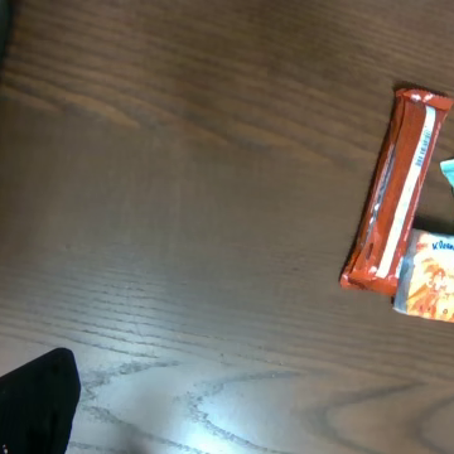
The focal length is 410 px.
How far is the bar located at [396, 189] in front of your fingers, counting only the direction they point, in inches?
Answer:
10.0 inches.
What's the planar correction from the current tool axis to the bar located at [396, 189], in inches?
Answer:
Right: 4.2 inches / down: 2.0 inches.
